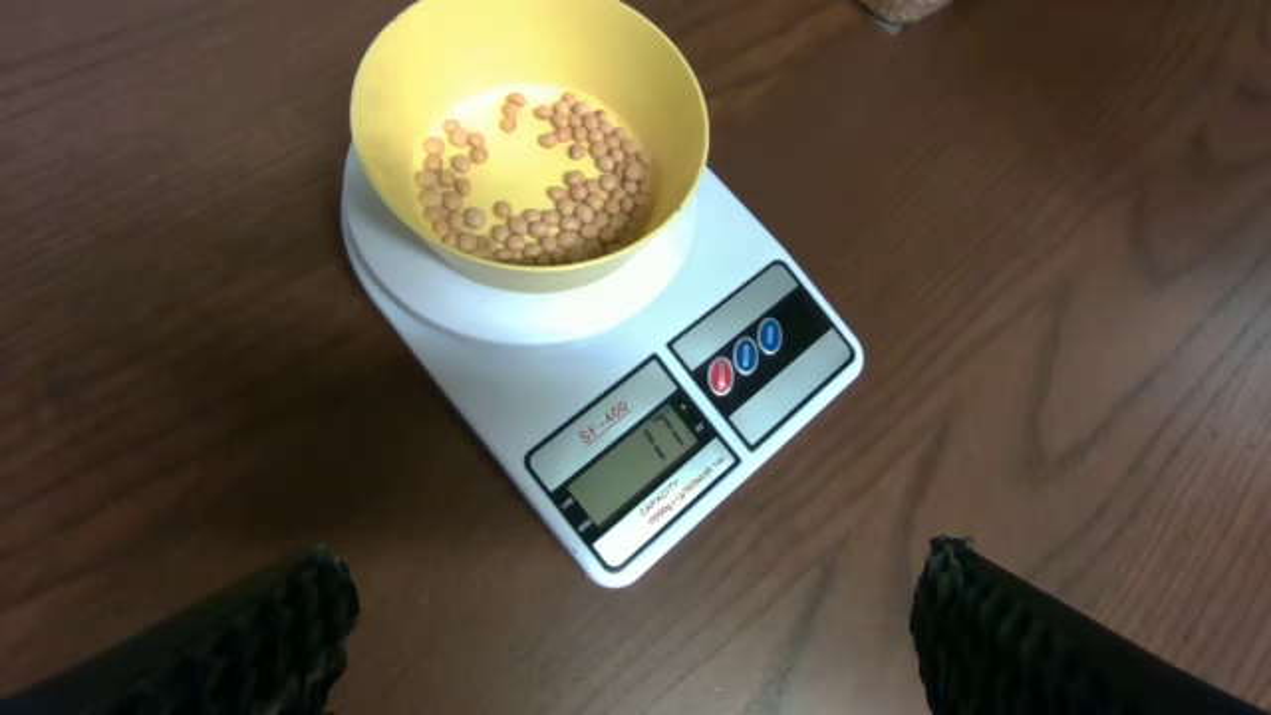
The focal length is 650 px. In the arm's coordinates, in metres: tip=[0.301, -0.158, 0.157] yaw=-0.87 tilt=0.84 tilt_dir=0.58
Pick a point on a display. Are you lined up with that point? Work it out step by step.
Display: at (650, 449)
Going straight down, the gripper lands at: (577, 602)
Gap right in the image ≈ 0.024 m
Gap up in the image ≈ 0.055 m
Image right, in the arm's axes = (cos(yaw), sin(yaw)) = (cos(-0.87), sin(-0.87)) = (0.645, -0.764)
Image up, in the arm's axes = (-sin(yaw), cos(yaw)) = (0.764, 0.645)
Move = gap right × image right + gap up × image up = 0.024 × (0.645, -0.764) + 0.055 × (0.764, 0.645) = (0.058, 0.017) m
New position = tip + move = (0.301, -0.158) + (0.058, 0.017) = (0.359, -0.141) m
Length of the move = √(0.058² + 0.017²) = 0.060 m
Lined up (within 0.02 m)? 0.060 ≥ 0.02, so no
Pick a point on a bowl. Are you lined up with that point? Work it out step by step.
Bowl: at (461, 52)
Going straight down, the gripper lands at: (577, 602)
Gap right in the image ≈ -0.057 m
Gap up in the image ≈ 0.192 m
Image right, in the arm's axes = (cos(yaw), sin(yaw)) = (cos(-0.87), sin(-0.87)) = (0.645, -0.764)
Image up, in the arm's axes = (-sin(yaw), cos(yaw)) = (0.764, 0.645)
Move = gap right × image right + gap up × image up = -0.057 × (0.645, -0.764) + 0.192 × (0.764, 0.645) = (0.110, 0.167) m
New position = tip + move = (0.301, -0.158) + (0.110, 0.167) = (0.411, 0.009) m
Length of the move = √(0.110² + 0.167²) = 0.200 m
Lined up (within 0.02 m)? 0.200 ≥ 0.02, so no
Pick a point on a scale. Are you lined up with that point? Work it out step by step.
Scale: at (632, 384)
Going straight down, the gripper lands at: (577, 602)
Gap right in the image ≈ 0.017 m
Gap up in the image ≈ 0.080 m
Image right, in the arm's axes = (cos(yaw), sin(yaw)) = (cos(-0.87), sin(-0.87)) = (0.645, -0.764)
Image up, in the arm's axes = (-sin(yaw), cos(yaw)) = (0.764, 0.645)
Move = gap right × image right + gap up × image up = 0.017 × (0.645, -0.764) + 0.080 × (0.764, 0.645) = (0.072, 0.039) m
New position = tip + move = (0.301, -0.158) + (0.072, 0.039) = (0.373, -0.119) m
Length of the move = √(0.072² + 0.039²) = 0.082 m
Lined up (within 0.02 m)? 0.082 ≥ 0.02, so no
